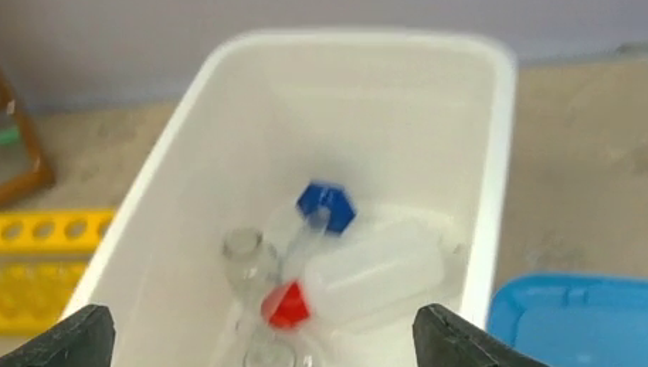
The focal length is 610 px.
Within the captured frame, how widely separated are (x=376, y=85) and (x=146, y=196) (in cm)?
20.5

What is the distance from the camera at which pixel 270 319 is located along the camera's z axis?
1.504 ft

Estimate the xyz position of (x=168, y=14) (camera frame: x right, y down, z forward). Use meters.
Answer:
(-0.176, -0.189, 0.699)

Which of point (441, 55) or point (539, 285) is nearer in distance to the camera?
point (441, 55)

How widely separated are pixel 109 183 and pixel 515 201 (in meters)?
0.425

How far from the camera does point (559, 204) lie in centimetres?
57.2

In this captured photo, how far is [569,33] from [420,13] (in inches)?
6.57

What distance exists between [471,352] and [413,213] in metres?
0.476

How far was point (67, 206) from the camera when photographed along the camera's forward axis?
2.159ft

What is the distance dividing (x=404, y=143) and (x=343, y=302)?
145 millimetres

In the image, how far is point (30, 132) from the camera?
2.291 ft

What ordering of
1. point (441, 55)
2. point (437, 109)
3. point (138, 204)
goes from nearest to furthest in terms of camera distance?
point (138, 204), point (441, 55), point (437, 109)

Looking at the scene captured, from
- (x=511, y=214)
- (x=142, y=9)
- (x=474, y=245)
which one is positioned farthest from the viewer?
(x=142, y=9)

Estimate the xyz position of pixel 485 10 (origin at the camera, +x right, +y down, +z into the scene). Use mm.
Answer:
(172, -184, 697)

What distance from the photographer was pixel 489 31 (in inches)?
28.15

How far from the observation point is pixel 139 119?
0.741m

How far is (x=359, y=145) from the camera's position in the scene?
21.54 inches

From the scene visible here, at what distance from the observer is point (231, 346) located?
0.506m

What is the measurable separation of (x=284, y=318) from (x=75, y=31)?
0.456 metres

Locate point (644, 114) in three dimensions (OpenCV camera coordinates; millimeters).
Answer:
(312, -66, 635)

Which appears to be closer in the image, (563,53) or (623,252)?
(623,252)

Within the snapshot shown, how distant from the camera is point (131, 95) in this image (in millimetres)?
782

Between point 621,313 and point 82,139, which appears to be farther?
point 82,139
